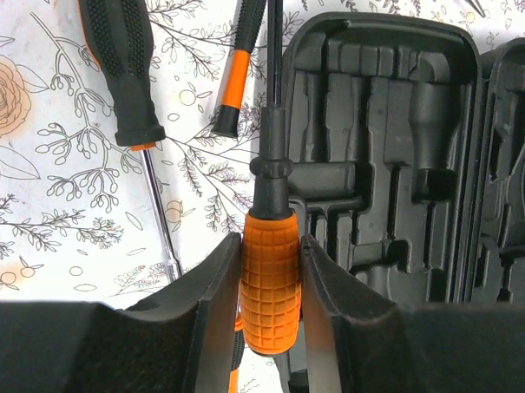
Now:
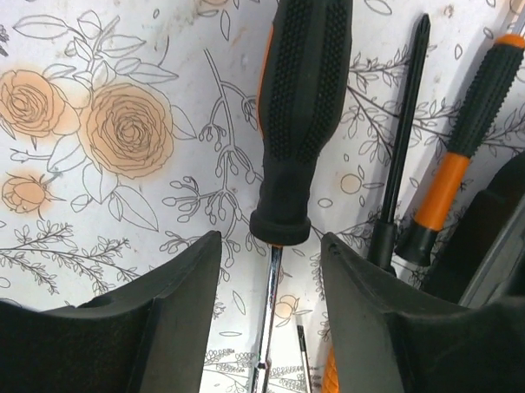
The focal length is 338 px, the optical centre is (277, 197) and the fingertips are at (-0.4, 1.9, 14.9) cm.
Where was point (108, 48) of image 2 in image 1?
out of view
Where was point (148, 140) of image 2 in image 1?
[4, 99]
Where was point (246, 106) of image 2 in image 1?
[83, 53]
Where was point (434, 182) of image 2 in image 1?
[230, 74]
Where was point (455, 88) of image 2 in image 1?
[234, 11]
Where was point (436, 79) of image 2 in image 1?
[220, 7]
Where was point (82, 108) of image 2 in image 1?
out of view
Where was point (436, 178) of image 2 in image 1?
[231, 70]
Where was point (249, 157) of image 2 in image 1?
[100, 95]
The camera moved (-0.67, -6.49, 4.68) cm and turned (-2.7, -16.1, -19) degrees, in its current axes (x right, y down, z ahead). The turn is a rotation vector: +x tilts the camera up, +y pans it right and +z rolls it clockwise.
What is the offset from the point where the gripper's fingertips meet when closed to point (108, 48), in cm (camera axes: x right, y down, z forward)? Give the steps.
In image 1: out of view, so can't triangulate
Estimated depth ~ 12.9 cm
Right of the camera = (x - centre x) * depth / focal length = (108 - 277) * 12.9 / 338 = -6.4 cm
Down from the camera = (y - centre y) * depth / focal length = (48 - 197) * 12.9 / 338 = -5.7 cm
Offset = (right, down, depth) - fingertips = (-6.4, -5.7, 12.9) - (-0.4, 1.9, 14.9) = (-6.0, -7.6, -2.0) cm
Between the fingers? no
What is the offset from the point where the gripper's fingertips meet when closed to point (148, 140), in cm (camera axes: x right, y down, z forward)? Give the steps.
In image 1: (4, 99)
Lens distortion: small
Corrected for the turn = (4, 99) rotated by (2.7, 16.1, 19) degrees = (170, 38)
Shift in y = 38 - 140 = -102 px
Pixels from centre = 38 - 197 = -159 px
Depth = (focal length * move down - pixels from centre * move ahead) / shift = (338 * (-6.49) - (-159) * 4.68) / (-102) = (-2193.62 - (-744.12)) / (-102) = -1449.5 / (-102) = 14.2 cm
Right of the camera = (x - centre x) * depth / focal length = (148 - 277) * 14.2 / 338 = -5.4 cm
Down from the camera = (y - centre y) * depth / focal length = (140 - 197) * 14.2 / 338 = -2.4 cm
Offset = (right, down, depth) - fingertips = (-5.4, -2.4, 14.2) - (-0.4, 1.9, 14.9) = (-5.0, -4.3, -0.7) cm
Between the fingers? no
